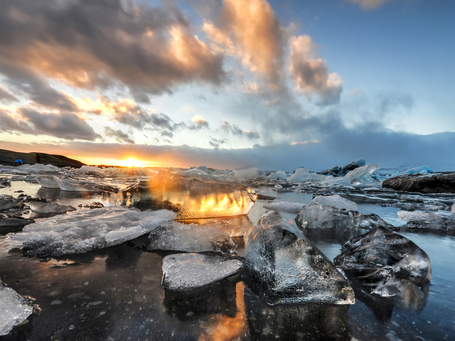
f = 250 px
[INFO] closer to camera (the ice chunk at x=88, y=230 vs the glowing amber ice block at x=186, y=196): The ice chunk.
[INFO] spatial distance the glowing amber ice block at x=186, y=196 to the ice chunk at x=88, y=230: 0.75 metres.
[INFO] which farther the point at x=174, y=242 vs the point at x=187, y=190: The point at x=187, y=190.
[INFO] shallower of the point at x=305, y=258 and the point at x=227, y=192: The point at x=305, y=258.
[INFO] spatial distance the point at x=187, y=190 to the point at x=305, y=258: 1.14 metres.
